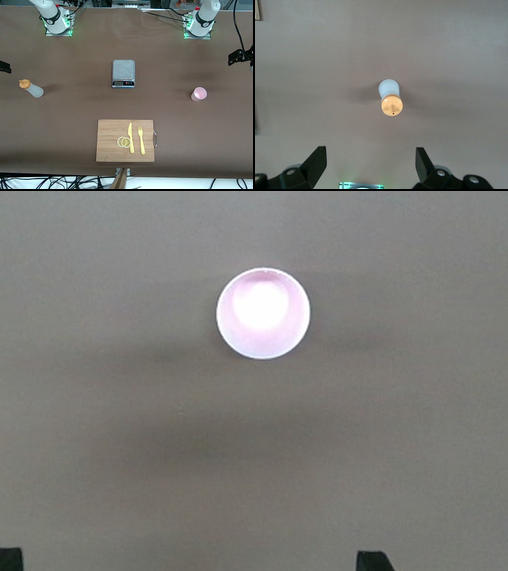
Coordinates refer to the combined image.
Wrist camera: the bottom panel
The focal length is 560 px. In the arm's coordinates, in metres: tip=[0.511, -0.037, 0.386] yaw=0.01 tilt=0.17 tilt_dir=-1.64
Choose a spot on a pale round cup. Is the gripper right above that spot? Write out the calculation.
Pale round cup: at (263, 313)
Going straight down, the gripper lands at: (220, 326)
Offset right in the picture ≈ 0.039 m
Offset up in the picture ≈ 0.004 m
Picture right, in the arm's axes = (cos(yaw), sin(yaw)) = (cos(0.01), sin(0.01)) = (1.000, 0.010)
Picture up, in the arm's axes = (-sin(yaw), cos(yaw)) = (-0.010, 1.000)
Move = offset right × picture right + offset up × picture up = 0.039 × (1.000, 0.010) + 0.004 × (-0.010, 1.000) = (0.039, 0.004) m
Goal = tip + move = (0.511, -0.037) + (0.039, 0.004) = (0.550, -0.033) m
Length of the move = √(0.039² + 0.004²) = 0.039 m
Lined up (within 0.02 m)? 0.039 ≥ 0.02, so no
